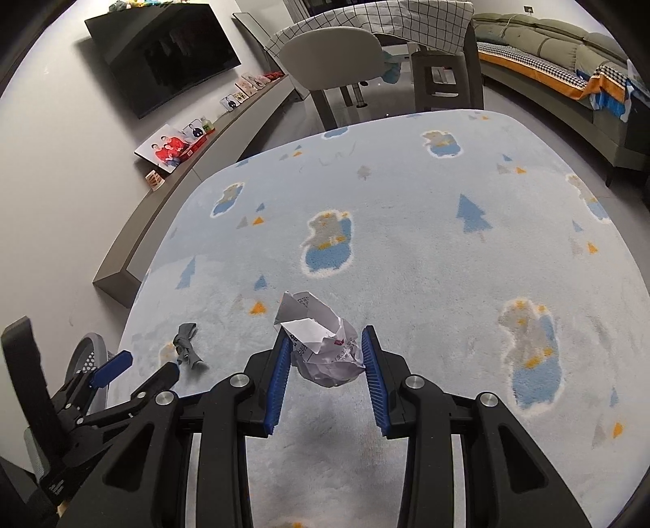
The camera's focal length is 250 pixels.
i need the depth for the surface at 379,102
About 1735 mm.
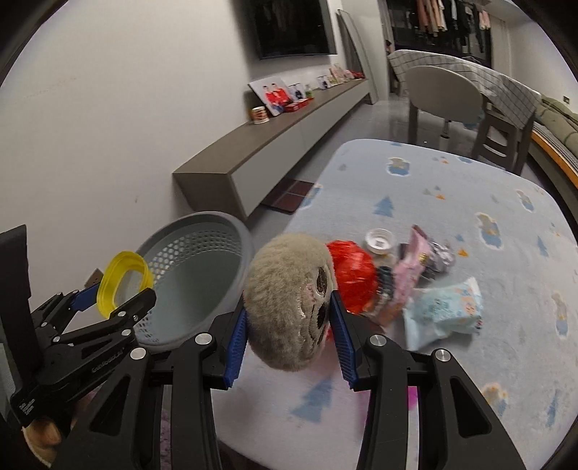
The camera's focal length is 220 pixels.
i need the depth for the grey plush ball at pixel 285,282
About 93 mm.
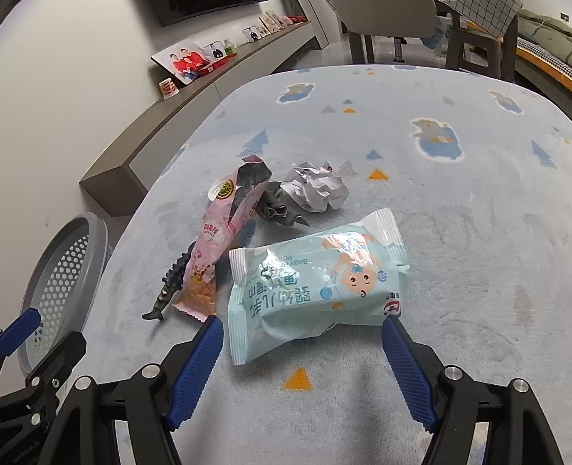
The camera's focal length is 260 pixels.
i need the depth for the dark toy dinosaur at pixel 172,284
About 169 mm.
